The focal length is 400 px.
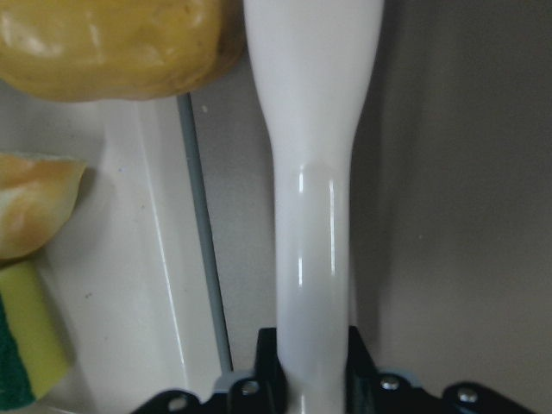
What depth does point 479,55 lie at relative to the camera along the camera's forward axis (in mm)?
150

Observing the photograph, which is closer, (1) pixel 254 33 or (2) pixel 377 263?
(1) pixel 254 33

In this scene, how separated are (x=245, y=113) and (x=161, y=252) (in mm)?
71

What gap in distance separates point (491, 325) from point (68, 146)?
0.198 meters

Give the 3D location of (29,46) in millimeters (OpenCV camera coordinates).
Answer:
(-65, -42, 104)

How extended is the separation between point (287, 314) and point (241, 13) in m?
0.095

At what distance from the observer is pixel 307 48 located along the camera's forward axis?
0.334ft

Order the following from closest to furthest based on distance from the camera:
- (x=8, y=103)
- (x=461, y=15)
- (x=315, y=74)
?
(x=315, y=74) → (x=461, y=15) → (x=8, y=103)

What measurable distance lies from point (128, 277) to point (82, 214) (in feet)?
0.114

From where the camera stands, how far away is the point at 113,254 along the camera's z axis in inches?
7.10

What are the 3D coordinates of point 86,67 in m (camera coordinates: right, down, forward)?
(-0.052, -0.038, 0.109)

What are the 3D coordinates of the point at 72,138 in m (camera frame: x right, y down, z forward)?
(-0.087, -0.030, 0.170)

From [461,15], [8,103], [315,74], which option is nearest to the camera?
[315,74]

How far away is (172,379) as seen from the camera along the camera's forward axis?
19.1 cm

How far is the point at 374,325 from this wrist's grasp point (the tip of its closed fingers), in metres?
0.036

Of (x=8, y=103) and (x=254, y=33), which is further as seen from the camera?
(x=8, y=103)

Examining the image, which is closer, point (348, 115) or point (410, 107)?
point (348, 115)

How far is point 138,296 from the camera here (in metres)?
0.184

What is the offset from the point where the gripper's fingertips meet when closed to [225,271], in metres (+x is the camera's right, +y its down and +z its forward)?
(-0.035, -0.030, 0.019)

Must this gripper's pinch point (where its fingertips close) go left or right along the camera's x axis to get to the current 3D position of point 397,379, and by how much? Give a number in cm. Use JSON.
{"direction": "right", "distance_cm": 2.2}

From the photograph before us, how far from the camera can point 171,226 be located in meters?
0.175

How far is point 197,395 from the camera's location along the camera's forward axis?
0.192m

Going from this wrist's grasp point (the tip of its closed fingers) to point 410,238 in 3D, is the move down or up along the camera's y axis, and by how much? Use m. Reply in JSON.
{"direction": "up", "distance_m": 0.045}

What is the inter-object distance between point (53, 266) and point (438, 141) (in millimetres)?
178

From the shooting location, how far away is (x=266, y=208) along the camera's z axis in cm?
17.1

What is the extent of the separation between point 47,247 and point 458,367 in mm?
194

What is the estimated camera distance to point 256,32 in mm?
106
